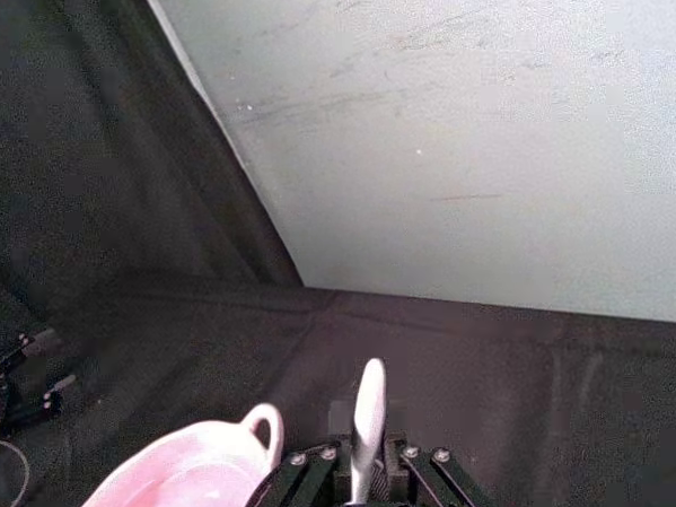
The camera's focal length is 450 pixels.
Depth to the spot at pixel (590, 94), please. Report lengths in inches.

21.7 in or so.

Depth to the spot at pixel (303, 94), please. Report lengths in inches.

30.6 in or so.

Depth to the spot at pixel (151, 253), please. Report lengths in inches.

37.6 in or so.

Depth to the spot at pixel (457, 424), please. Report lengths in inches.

13.6 in or so.

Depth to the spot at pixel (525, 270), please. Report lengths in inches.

30.3 in or so.

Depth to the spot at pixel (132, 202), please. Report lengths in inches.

35.7 in or so.

